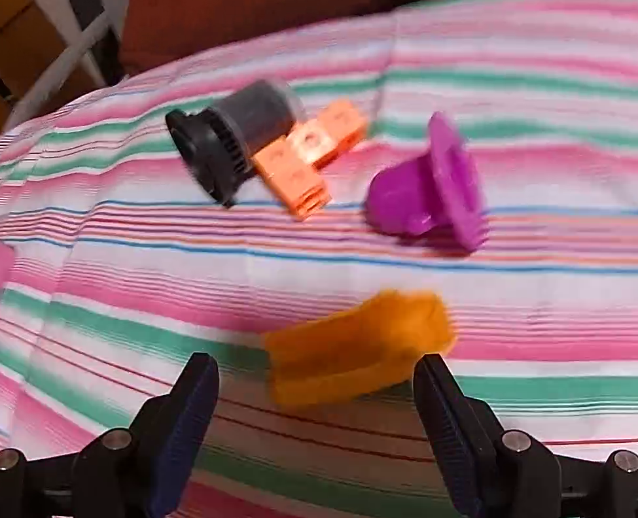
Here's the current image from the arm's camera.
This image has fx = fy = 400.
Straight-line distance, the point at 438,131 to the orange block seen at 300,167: 7 cm.
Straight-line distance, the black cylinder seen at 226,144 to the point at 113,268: 10 cm.
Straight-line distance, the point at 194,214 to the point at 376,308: 13 cm.
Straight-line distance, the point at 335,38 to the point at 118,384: 29 cm.
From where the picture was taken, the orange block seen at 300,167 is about 19 cm away.
